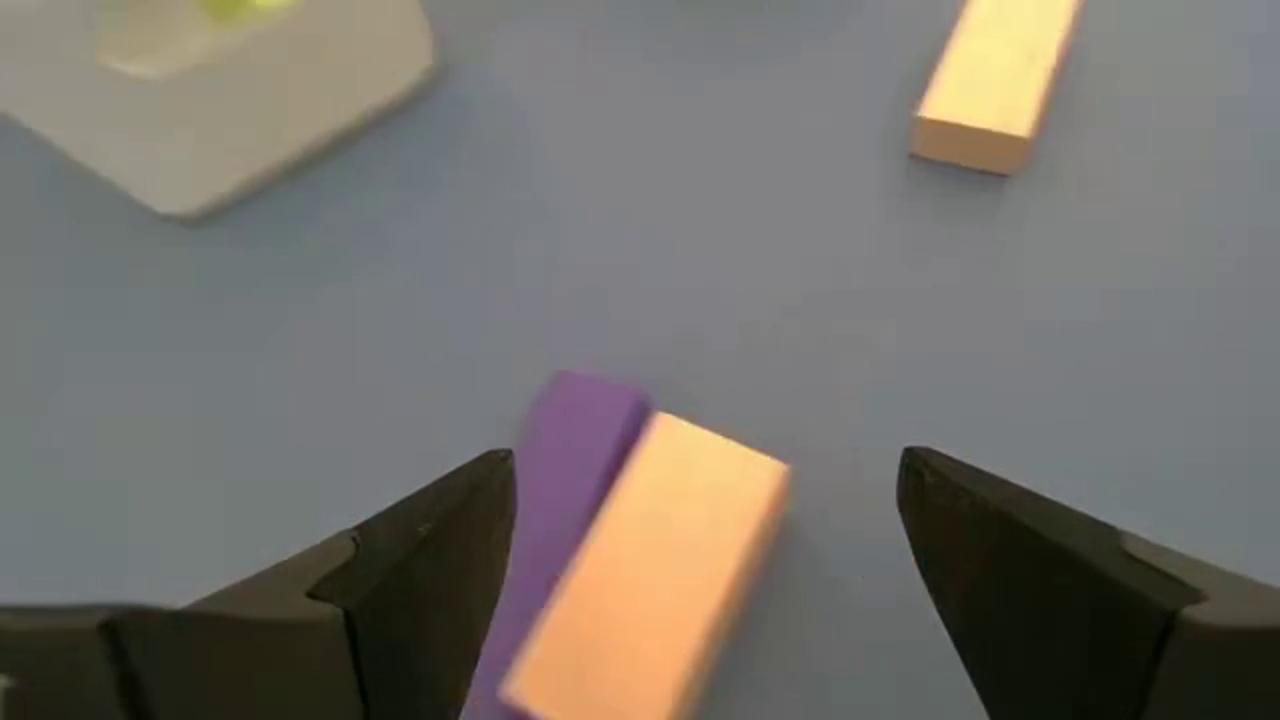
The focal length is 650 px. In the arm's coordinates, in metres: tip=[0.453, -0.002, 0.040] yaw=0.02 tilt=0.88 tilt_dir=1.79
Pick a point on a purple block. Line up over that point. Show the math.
Purple block: at (567, 499)
Spot straight below the gripper: (717, 505)
Offset right in the picture ≈ -0.034 m
Offset up in the picture ≈ 0.007 m
Picture right, in the arm's axes = (cos(yaw), sin(yaw)) = (cos(0.02), sin(0.02)) = (1.000, 0.020)
Picture up, in the arm's axes = (-sin(yaw), cos(yaw)) = (-0.020, 1.000)
Move = offset right · picture right + offset up · picture up = -0.034 · (1.000, 0.020) + 0.007 · (-0.020, 1.000) = (-0.034, 0.006) m
New position = tip + move = (0.453, -0.002) + (-0.034, 0.006) = (0.419, 0.004) m
Distance to move = √((-0.034)² + 0.006²) = 0.035 m
Lined up before moving (within 0.02 m)? 0.035 ≥ 0.02, so no
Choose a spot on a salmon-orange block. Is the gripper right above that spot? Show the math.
Salmon-orange block: at (655, 561)
Spot straight below the gripper: (717, 505)
Offset right in the picture ≈ -0.012 m
Offset up in the picture ≈ -0.010 m
Picture right, in the arm's axes = (cos(yaw), sin(yaw)) = (cos(0.02), sin(0.02)) = (1.000, 0.020)
Picture up, in the arm's axes = (-sin(yaw), cos(yaw)) = (-0.020, 1.000)
Move = offset right · picture right + offset up · picture up = -0.012 · (1.000, 0.020) + (-0.010) · (-0.020, 1.000) = (-0.012, -0.010) m
New position = tip + move = (0.453, -0.002) + (-0.012, -0.010) = (0.441, -0.012) m
Distance to move = √((-0.012)² + (-0.010)²) = 0.016 m
Lined up (within 0.02 m)? 0.016 < 0.02, so yes
